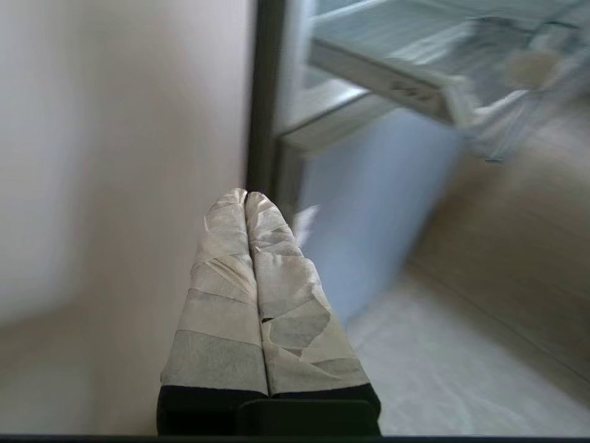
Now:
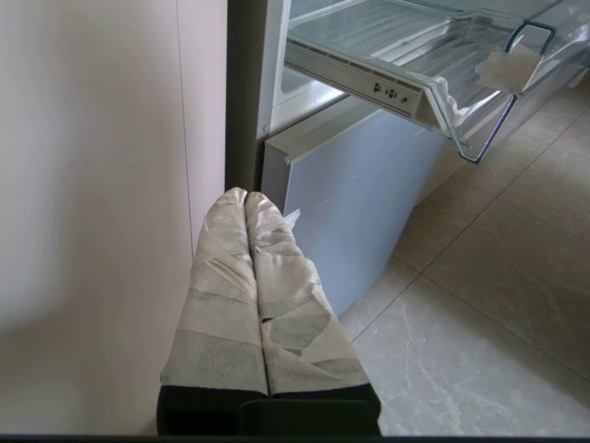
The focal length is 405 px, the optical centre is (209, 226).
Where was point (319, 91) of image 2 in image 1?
[339, 89]
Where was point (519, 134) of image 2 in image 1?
[538, 139]
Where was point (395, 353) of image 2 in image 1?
[407, 356]
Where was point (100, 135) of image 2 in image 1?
[125, 125]
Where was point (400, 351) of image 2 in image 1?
[411, 355]
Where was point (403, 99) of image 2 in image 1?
[422, 97]
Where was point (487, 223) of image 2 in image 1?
[504, 229]
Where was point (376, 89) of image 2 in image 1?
[395, 87]
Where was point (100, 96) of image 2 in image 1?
[126, 87]
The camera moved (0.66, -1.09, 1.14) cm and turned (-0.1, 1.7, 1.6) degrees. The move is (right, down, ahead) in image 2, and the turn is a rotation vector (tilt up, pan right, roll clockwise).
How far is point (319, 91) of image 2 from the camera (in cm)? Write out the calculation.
Match in image 1: (339, 89)
Lens distortion: small
Without the rotation = (339, 89) rotated by (0.1, -1.7, -1.6) degrees = (322, 86)
Parallax in y = 86 - 91 = -5 px, too small to triangulate
Estimated depth ≈ 59.9 cm
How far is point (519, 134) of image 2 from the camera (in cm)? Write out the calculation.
Match in image 1: (538, 139)
Lens distortion: small
Without the rotation = (538, 139) rotated by (0.1, -1.7, -1.6) degrees = (516, 131)
Parallax in x = 516 - 519 = -3 px, too small to triangulate
Estimated depth ≈ 193.7 cm
